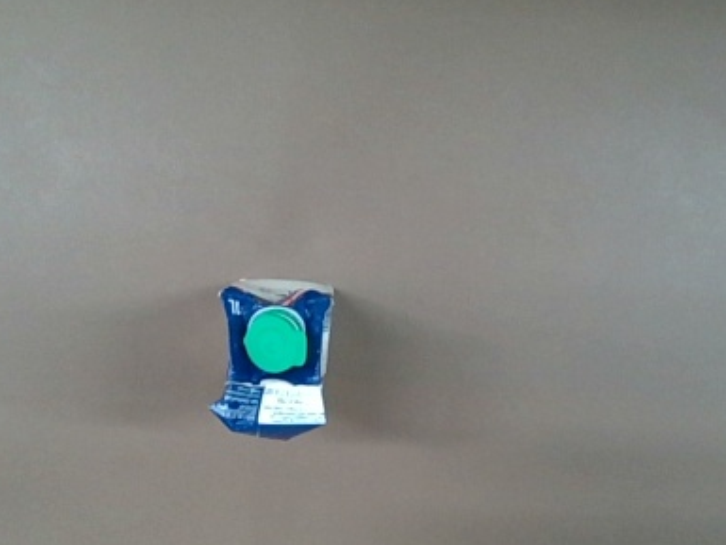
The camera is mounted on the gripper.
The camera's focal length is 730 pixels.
What's the straight distance from the spot at pixel <664, 395> over to the spot at pixel <183, 168>?
Options: 16.6 inches | 11.0 inches
-> 16.6 inches
Camera distance of the spot at pixel <306, 110>?
Options: 45.3 inches | 11.2 inches | 22.6 inches | 90.9 inches
-> 22.6 inches
Along the viewing direction, how far away is the spot at pixel <183, 168>?
Options: 22.4 inches | 13.0 inches
-> 22.4 inches
I'm checking: the spot at pixel <562, 464> further than 10 inches from the camera?
Options: Yes | No
-> Yes
Need depth of the spot at pixel <664, 395> from the camera.
Options: 96.8 inches | 23.3 inches | 47.5 inches
-> 23.3 inches
How long would a straight line from the spot at pixel <44, 317> to the spot at pixel <685, 521> be?
Options: 21.4 inches | 36.5 inches
-> 21.4 inches
